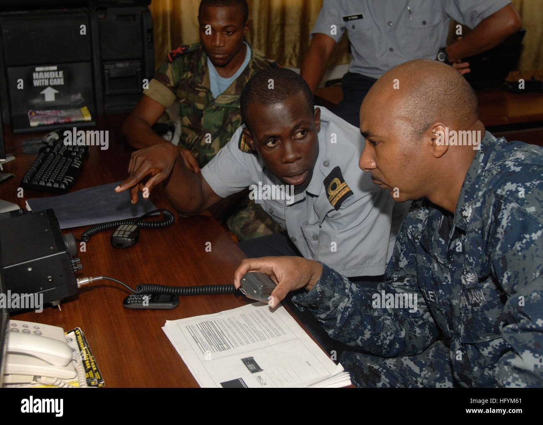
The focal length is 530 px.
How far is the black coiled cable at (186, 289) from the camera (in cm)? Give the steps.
Edges: (135, 289), (237, 290)
True size: about 23.2 cm
Apparent size = sqrt((237 - 135)^2 + (290 - 289)^2) = 102 px
Distance from the camera = focal length * true size / apparent size = 530 * 23.2 / 102 = 120.5 cm
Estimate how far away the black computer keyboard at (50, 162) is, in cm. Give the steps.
Edges: (62, 138), (45, 191)
True size: about 18.3 cm
Apparent size = sqrt((62 - 45)^2 + (191 - 138)^2) = 56 px
Distance from the camera = focal length * true size / apparent size = 530 * 18.3 / 56 = 173.2 cm
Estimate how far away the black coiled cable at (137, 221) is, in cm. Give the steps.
Edges: (81, 235), (174, 217)
True size: about 26.4 cm
Apparent size = sqrt((174 - 81)^2 + (235 - 217)^2) = 95 px
Distance from the camera = focal length * true size / apparent size = 530 * 26.4 / 95 = 147.3 cm
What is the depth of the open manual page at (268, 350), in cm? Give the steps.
Edges: (162, 328), (351, 385)
True size: about 38.0 cm
Apparent size = sqrt((351 - 162)^2 + (385 - 328)^2) = 197 px
Distance from the camera = focal length * true size / apparent size = 530 * 38.0 / 197 = 102.2 cm
